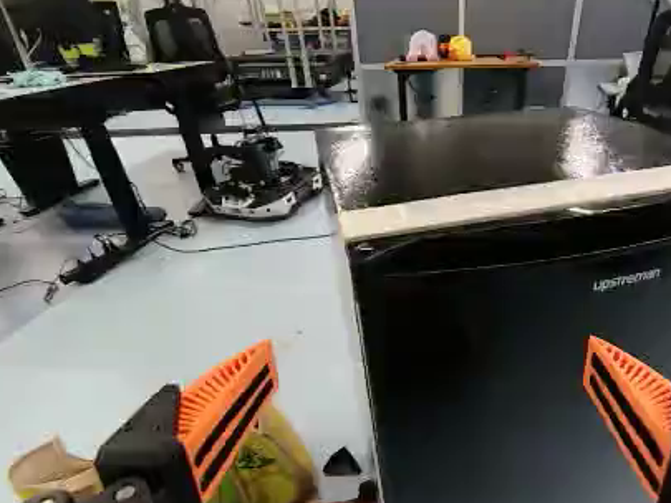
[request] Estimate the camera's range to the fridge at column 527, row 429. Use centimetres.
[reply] Close to 37 centimetres.
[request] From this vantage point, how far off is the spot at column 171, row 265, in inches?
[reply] About 79 inches.
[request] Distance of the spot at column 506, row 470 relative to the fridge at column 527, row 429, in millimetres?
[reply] Approximately 66 millimetres.
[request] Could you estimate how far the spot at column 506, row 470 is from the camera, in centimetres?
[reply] Around 39 centimetres.
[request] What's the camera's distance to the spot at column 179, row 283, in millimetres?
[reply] The depth is 1850 millimetres.
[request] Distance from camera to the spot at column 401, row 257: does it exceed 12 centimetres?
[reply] yep
